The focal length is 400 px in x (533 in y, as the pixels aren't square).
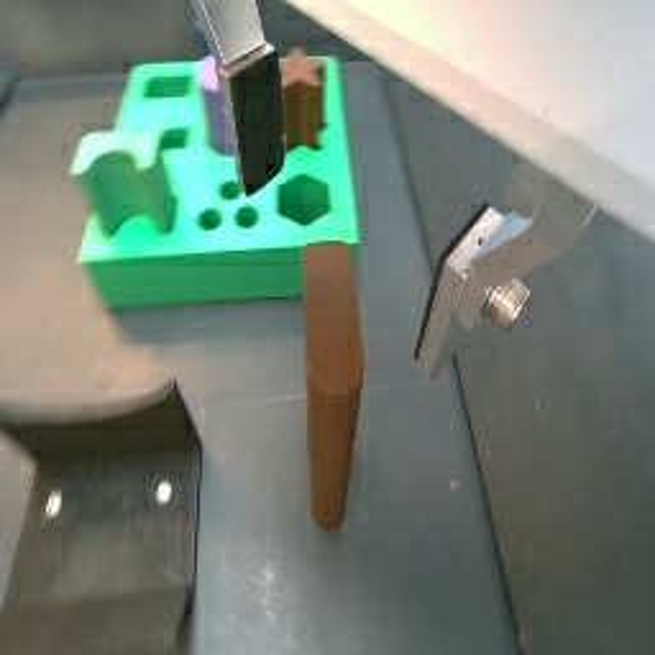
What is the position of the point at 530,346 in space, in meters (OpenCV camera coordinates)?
(0.152, 0.010, 0.286)

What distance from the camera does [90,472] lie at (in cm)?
28.7

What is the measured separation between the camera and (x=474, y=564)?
0.885ft

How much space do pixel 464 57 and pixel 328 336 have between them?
0.349 ft

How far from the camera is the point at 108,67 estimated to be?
526 millimetres

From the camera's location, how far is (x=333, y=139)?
0.393m

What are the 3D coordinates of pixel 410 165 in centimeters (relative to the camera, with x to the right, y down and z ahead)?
(10.1, -13.5, 44.1)

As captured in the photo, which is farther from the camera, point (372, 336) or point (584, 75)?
point (372, 336)

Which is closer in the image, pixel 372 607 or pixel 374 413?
pixel 372 607

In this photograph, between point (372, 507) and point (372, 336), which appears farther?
point (372, 336)

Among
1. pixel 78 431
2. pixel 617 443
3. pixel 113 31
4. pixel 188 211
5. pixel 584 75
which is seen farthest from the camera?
pixel 113 31

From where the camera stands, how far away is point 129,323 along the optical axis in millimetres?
355

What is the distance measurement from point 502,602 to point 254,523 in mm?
170

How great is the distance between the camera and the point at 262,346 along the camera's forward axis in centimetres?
34.6

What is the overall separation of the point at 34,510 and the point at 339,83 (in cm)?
48.1

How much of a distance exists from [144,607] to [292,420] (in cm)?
13.5

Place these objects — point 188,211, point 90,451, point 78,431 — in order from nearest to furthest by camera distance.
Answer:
point 78,431, point 90,451, point 188,211

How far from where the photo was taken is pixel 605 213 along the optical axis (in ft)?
0.890

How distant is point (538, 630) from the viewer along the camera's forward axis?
23.7 cm

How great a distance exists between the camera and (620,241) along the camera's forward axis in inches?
10.20

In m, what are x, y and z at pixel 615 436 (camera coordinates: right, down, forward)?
(0.175, 0.048, 0.234)

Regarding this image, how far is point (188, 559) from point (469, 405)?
22.1 cm

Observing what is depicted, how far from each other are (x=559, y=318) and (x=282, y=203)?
0.786ft
